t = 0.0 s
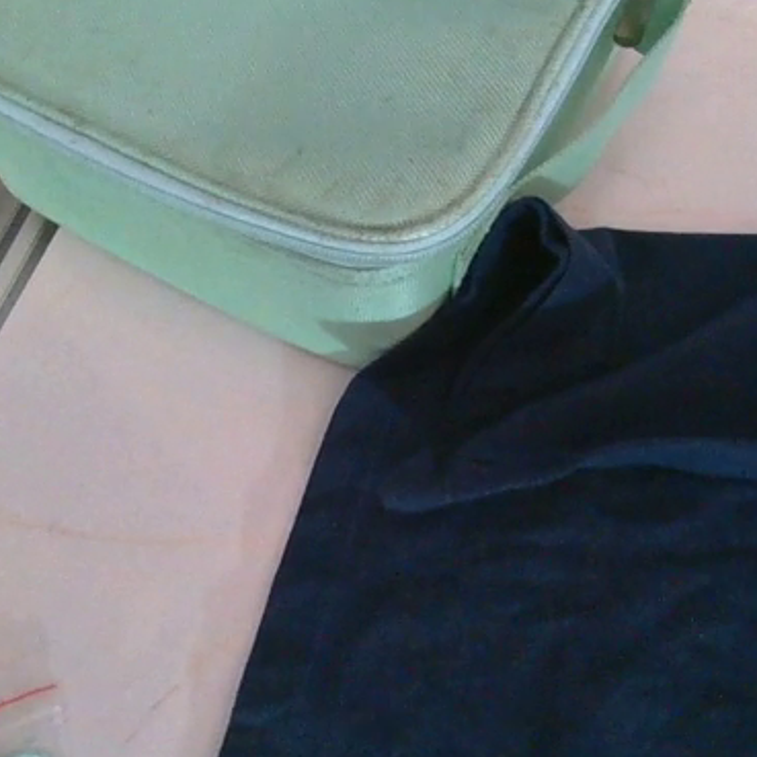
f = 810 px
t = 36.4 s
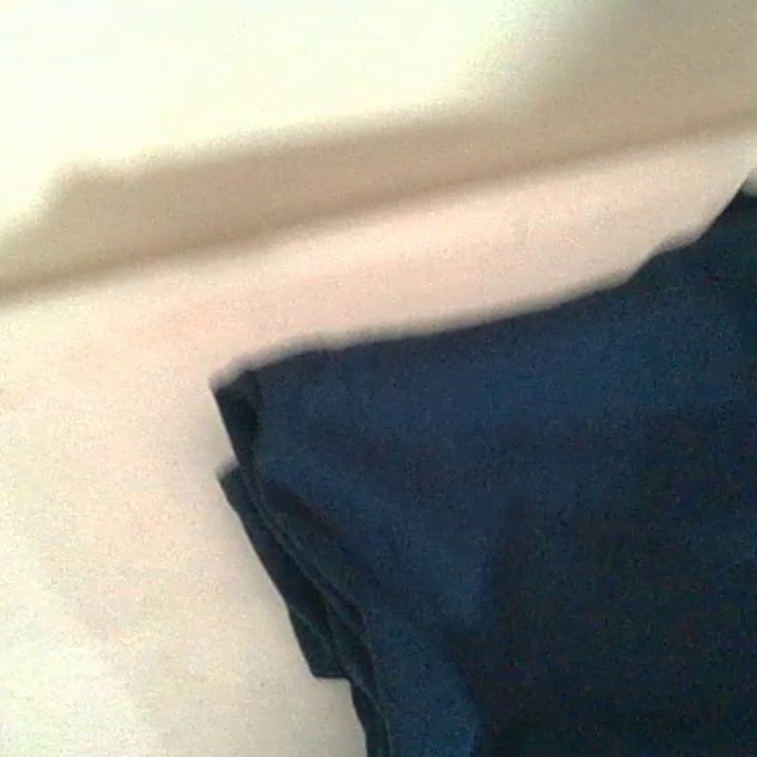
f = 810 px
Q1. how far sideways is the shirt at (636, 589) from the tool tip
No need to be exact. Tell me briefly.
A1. Looks like 3 inches to the right.

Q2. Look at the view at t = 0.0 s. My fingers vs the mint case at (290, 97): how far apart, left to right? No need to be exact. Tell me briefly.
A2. Just about 1 inch to the left.

